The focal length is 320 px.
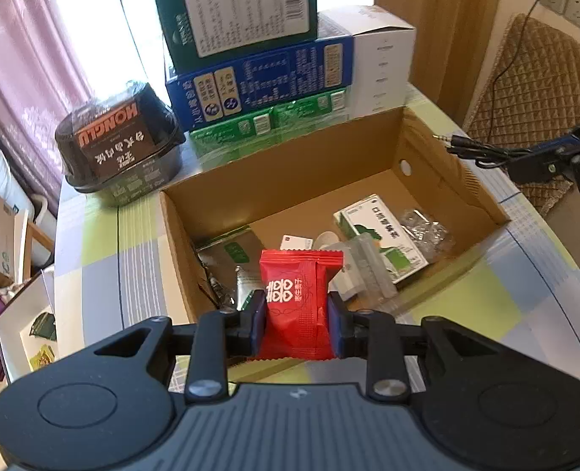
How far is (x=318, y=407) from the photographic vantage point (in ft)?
0.19

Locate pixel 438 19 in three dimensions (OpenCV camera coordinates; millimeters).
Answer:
(386, -563, 613)

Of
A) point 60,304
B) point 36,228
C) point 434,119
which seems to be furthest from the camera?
point 36,228

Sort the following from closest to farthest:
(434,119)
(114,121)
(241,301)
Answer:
1. (241,301)
2. (114,121)
3. (434,119)

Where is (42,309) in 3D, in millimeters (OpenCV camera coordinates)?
(-704, 220, 671)

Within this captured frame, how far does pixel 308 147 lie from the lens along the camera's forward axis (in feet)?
1.24

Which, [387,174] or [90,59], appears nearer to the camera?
[387,174]

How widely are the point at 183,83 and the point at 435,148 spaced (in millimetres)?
336

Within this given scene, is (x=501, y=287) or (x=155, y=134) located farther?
(x=155, y=134)

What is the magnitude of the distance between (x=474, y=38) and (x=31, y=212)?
76.58 inches

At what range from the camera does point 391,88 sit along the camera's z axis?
52.0 cm

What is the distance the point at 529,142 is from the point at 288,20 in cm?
80.8

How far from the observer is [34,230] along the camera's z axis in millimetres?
1035

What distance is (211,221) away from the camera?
16.18 inches

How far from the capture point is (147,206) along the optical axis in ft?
1.60

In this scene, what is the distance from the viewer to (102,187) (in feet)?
1.35

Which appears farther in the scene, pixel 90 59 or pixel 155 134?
pixel 90 59

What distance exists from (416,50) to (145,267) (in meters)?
0.81

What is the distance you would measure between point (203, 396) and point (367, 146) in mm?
412

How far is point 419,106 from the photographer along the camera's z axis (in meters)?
0.57

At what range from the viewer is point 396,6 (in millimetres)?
551

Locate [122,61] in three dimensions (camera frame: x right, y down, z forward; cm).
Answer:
(-81.7, -82.7, 119.0)

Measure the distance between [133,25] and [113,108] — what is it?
1211 mm
